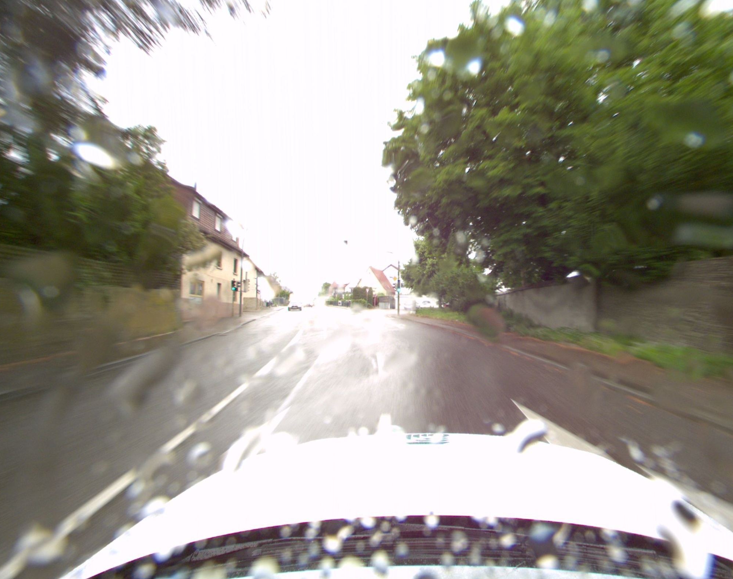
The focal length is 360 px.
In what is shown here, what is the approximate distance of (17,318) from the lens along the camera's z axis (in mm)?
9926

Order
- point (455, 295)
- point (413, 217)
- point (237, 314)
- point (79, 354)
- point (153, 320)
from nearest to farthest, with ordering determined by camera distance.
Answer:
point (79, 354) → point (413, 217) → point (153, 320) → point (455, 295) → point (237, 314)

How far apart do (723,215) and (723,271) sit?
5.16 ft

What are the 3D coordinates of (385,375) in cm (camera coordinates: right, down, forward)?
(45, 169, 708)

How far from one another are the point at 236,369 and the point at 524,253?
12691 millimetres

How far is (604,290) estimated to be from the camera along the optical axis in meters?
10.8

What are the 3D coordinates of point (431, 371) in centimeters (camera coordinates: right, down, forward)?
(140, 169, 725)

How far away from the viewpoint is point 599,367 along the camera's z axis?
21.7 ft

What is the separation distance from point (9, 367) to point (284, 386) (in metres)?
6.82

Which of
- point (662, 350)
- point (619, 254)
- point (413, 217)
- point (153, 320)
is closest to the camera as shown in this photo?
point (662, 350)

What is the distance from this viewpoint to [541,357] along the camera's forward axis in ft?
26.2

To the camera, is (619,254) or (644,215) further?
(619,254)

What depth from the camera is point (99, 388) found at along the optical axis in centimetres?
731

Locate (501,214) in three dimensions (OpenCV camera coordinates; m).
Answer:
(5.53, -3.00, 13.79)

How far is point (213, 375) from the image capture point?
7.95 meters

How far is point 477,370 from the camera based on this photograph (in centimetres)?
724

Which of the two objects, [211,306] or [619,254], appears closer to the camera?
[619,254]

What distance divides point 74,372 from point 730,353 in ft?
43.5

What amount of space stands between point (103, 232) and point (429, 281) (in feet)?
85.5

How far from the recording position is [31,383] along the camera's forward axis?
7.47 meters

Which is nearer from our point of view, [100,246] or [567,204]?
[567,204]

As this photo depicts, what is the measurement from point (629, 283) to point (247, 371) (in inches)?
416

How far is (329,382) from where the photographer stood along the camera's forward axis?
6.70 m
